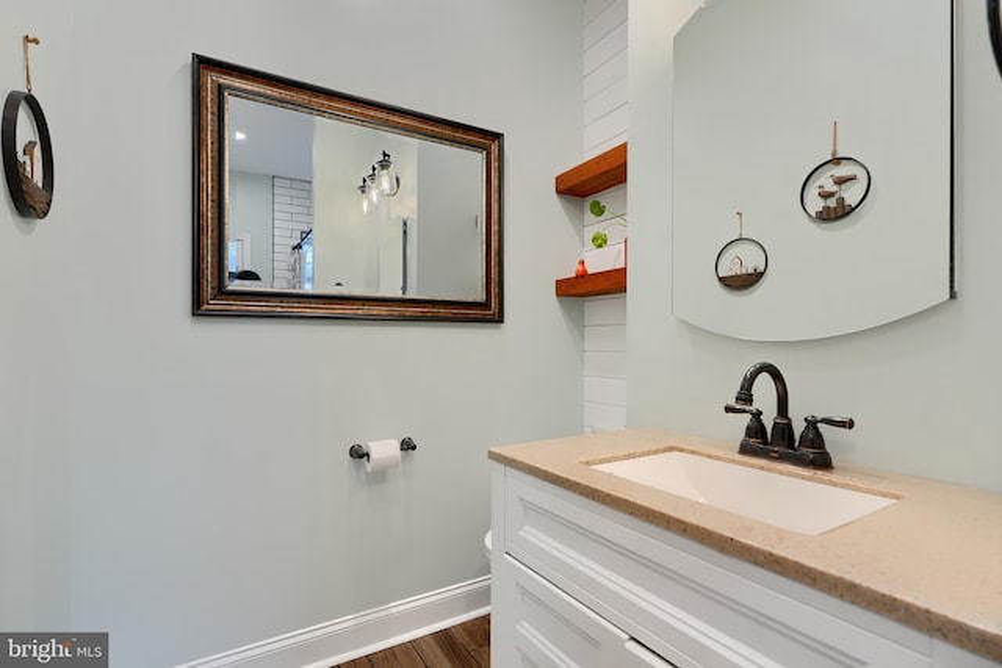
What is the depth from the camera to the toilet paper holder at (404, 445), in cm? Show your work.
Opposite edges: (348, 453), (416, 443)
True span across the view ≈ 25.4 cm
Span in pixels = √((416 - 348)² + (453 - 443)²) = 69 px
Focal length ≈ 460 px
Distance = focal length × true span / span in pixels = 460 × 25.4 / 69 = 169.3 cm
